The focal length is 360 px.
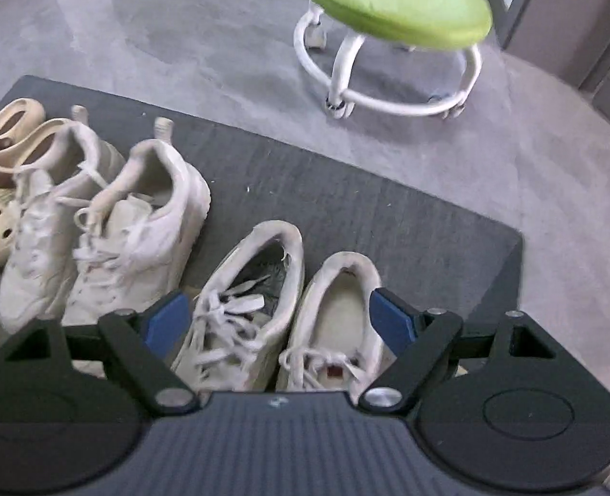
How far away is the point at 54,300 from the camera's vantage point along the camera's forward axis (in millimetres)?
304

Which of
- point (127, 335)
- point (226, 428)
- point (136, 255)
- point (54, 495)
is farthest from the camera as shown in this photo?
point (136, 255)

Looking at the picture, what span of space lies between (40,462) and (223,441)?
0.100 ft

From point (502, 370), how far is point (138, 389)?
0.246ft

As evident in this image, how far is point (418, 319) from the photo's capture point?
9.9 centimetres

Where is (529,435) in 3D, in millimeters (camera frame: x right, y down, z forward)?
(38, 32, 45)

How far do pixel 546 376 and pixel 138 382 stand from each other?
0.278ft

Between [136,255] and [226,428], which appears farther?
[136,255]

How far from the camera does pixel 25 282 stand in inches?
11.59

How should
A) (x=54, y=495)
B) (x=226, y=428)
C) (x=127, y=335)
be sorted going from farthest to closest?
(x=127, y=335) → (x=226, y=428) → (x=54, y=495)

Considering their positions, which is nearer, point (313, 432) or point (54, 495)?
point (54, 495)

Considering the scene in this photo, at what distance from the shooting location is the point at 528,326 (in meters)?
0.084

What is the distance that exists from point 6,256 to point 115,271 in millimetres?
221

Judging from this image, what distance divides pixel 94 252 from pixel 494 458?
0.330 meters

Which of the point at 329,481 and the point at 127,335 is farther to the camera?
the point at 127,335

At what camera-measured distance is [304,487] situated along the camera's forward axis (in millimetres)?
42

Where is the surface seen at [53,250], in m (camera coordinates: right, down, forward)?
(-0.261, 0.006, 0.305)

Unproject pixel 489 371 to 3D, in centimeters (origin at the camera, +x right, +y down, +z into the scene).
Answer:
(3.9, 2.6, 6.4)

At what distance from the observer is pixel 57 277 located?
30.7 cm

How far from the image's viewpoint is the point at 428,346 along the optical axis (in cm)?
8.0

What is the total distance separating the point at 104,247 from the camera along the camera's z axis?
0.940 ft

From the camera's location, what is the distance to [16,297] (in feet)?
0.950

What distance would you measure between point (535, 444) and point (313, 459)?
1.46 inches
